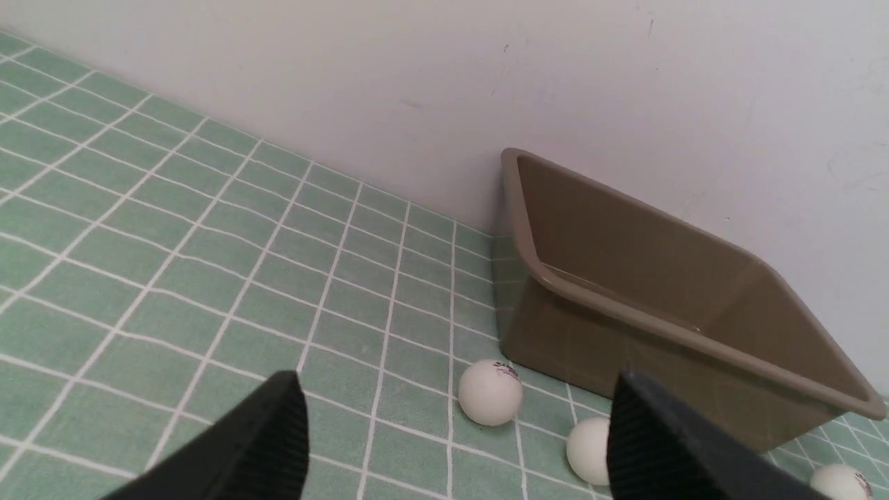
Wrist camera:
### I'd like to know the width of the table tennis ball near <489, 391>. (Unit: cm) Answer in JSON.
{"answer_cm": 3.8}

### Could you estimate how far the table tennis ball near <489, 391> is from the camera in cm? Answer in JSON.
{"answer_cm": 37.3}

